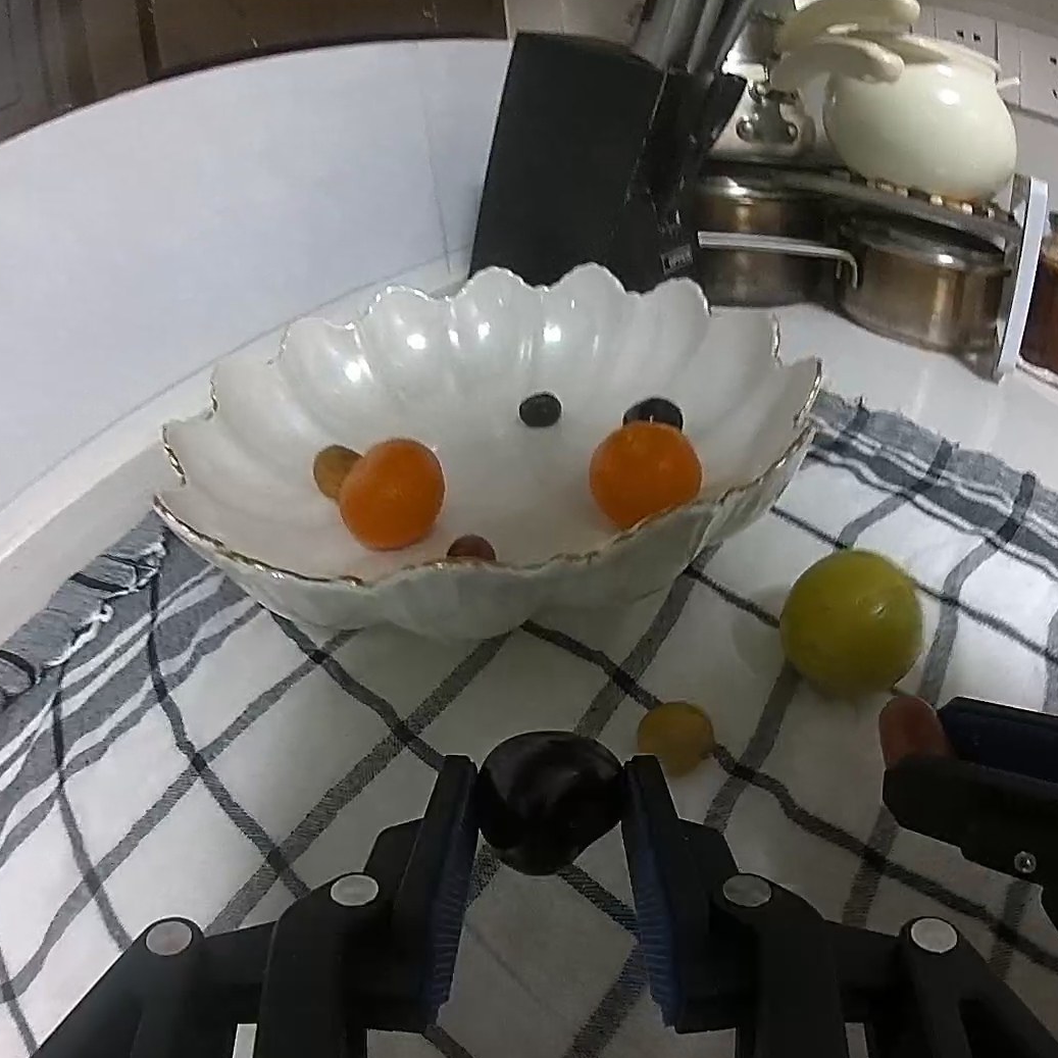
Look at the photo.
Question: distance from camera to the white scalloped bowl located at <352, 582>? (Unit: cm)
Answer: Depth: 16.6 centimeters.

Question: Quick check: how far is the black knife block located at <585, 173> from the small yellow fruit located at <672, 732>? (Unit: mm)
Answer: Around 319 millimeters, point to point.

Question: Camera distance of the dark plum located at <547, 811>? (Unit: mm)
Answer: 107 millimeters from the camera.

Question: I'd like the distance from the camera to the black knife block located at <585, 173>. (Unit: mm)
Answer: The black knife block located at <585, 173> sits about 303 millimeters away.

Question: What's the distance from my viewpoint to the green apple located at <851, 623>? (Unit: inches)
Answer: Around 6.8 inches.

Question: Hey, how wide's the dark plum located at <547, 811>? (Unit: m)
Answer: 0.028 meters wide.

